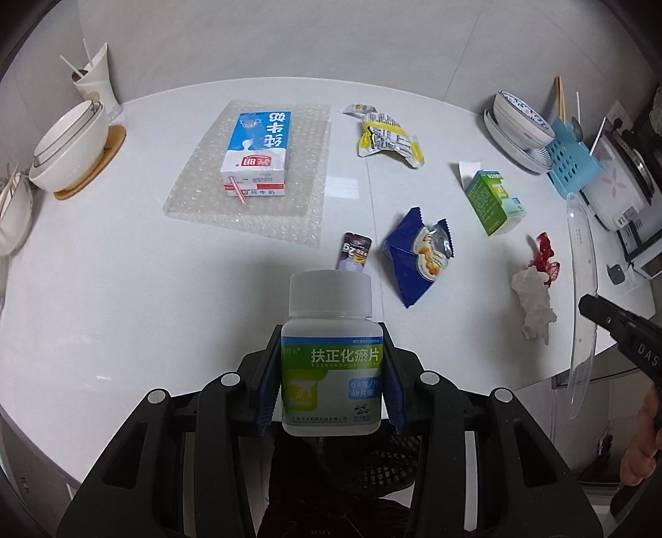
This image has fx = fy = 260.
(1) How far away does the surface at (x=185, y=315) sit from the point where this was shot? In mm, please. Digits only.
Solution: 205
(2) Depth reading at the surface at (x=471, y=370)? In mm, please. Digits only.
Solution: 212
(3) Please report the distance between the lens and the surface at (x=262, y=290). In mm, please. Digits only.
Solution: 223
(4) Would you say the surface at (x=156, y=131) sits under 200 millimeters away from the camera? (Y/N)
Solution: N
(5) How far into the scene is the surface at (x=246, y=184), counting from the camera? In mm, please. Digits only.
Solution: 236
